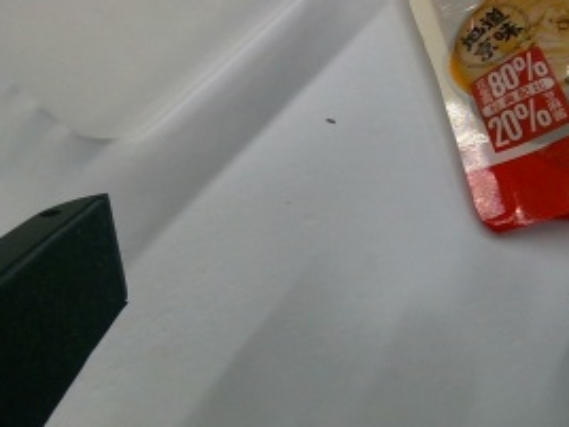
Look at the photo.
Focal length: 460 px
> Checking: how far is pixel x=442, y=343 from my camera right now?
0.119 m
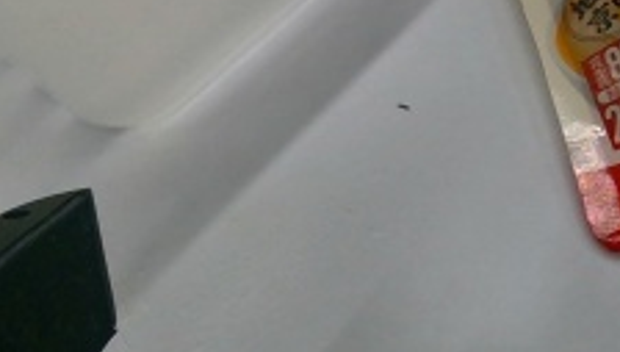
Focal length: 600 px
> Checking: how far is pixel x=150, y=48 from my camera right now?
0.168 m
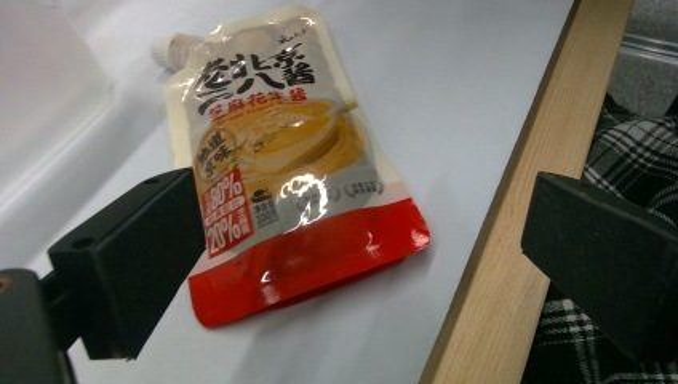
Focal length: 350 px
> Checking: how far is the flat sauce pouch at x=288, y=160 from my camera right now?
0.137 m
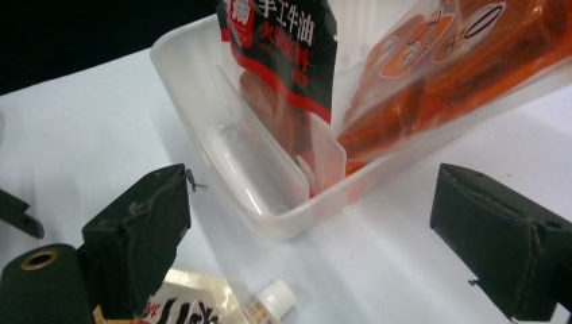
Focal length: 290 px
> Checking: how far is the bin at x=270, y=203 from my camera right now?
0.216 m
